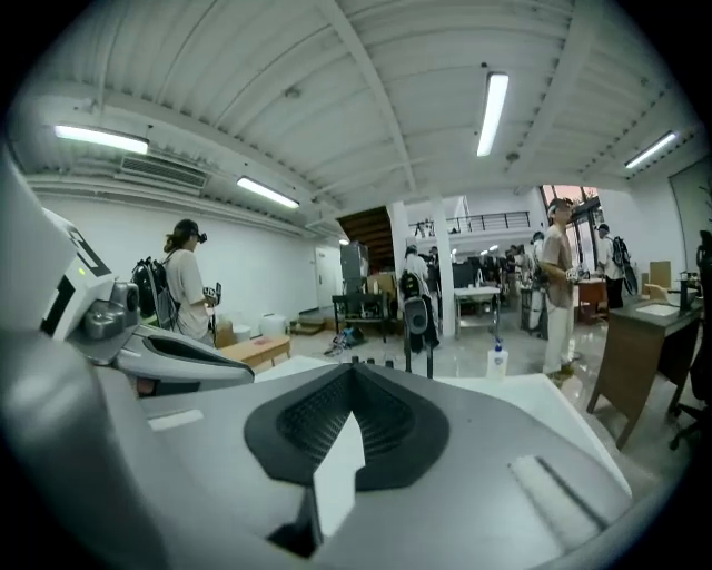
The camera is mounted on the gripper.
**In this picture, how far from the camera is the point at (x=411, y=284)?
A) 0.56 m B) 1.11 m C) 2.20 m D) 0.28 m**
C

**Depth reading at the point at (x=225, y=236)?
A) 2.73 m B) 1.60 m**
A

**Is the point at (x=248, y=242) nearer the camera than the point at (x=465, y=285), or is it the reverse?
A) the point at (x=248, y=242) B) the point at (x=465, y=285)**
B

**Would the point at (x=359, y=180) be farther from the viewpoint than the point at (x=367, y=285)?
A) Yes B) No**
B

